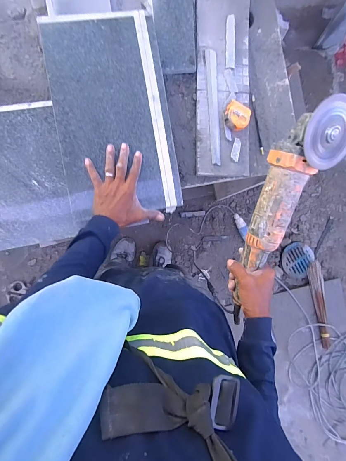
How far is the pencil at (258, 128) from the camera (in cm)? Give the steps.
Opposite edges: (252, 95), (262, 155)
True size parallel to the image plane ≈ 15.3 cm
Apparent size = √((262 − 252)² + (155 − 95)²) = 61 px
Focal length ≈ 270 px
Depth = focal length × true size / apparent size = 270 × 15.3 / 61 = 67.7 cm
